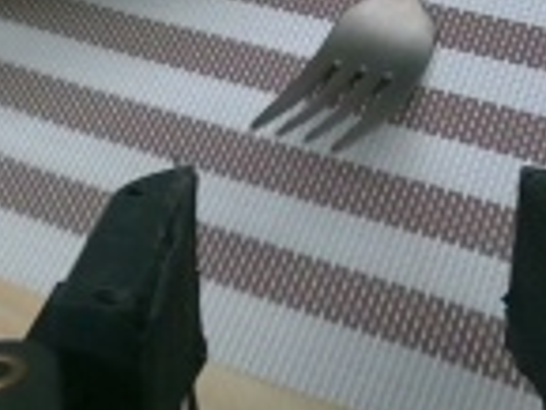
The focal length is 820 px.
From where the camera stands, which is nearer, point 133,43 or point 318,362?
point 318,362

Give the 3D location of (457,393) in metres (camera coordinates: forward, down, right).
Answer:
(0.148, 0.034, 0.033)

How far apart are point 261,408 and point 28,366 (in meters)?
0.089

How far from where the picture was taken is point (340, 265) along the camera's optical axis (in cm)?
16.2

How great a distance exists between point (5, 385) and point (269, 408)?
0.297ft

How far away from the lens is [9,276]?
173 mm

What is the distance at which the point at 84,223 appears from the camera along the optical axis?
17.5 cm

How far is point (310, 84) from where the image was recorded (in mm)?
178

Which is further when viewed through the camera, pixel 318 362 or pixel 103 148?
pixel 103 148

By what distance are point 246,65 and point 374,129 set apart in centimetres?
3.5

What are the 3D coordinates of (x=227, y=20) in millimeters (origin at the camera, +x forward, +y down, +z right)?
(194, -44, -11)

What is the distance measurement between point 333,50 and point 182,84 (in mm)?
35

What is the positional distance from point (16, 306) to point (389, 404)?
0.078 metres

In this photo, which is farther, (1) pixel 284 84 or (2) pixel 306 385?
(1) pixel 284 84

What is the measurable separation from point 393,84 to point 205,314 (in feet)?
0.206

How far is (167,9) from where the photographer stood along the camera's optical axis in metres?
0.199

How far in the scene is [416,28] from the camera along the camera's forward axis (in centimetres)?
18.2

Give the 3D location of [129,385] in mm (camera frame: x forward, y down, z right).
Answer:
(72, 16, -12)

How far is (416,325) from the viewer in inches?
6.08

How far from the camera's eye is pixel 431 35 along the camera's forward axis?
18.0 cm

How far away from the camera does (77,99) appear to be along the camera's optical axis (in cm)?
19.1
